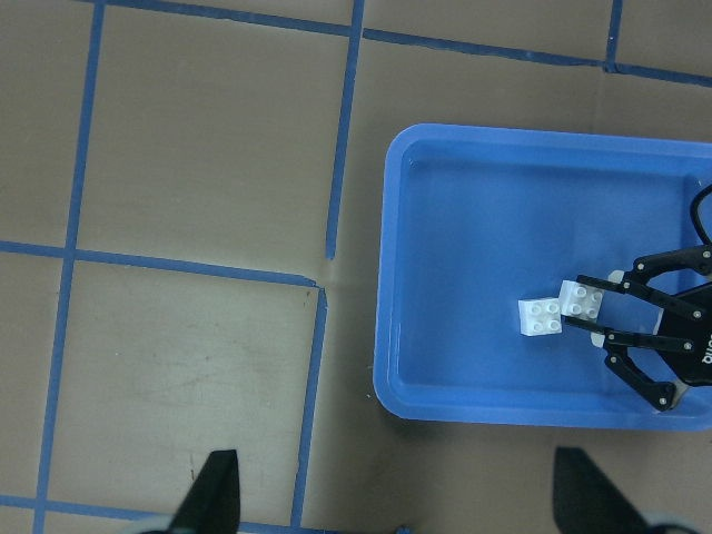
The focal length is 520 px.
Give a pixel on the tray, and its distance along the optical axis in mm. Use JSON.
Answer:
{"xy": [490, 224], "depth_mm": 491}

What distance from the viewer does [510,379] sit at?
49.3 cm

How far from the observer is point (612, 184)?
1.618 feet

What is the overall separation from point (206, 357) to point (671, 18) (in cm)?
55.1

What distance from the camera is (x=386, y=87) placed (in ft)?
1.602

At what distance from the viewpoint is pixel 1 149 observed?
478 mm

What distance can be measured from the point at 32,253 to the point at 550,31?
0.531 metres

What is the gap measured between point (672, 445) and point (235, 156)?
50.5 cm

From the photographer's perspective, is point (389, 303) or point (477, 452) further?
point (477, 452)

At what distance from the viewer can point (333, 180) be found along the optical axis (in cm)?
48.8

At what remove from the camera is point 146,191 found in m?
0.483

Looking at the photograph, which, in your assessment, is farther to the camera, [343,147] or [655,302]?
[343,147]

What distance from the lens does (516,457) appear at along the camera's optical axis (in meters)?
0.496

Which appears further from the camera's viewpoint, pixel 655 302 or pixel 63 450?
pixel 63 450

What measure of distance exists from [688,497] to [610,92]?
1.316ft

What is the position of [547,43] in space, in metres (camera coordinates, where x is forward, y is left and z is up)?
(0.492, -0.181, 0.215)

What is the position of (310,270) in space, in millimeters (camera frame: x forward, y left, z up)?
(488, 45, -2)

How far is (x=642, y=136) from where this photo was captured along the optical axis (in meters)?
0.496
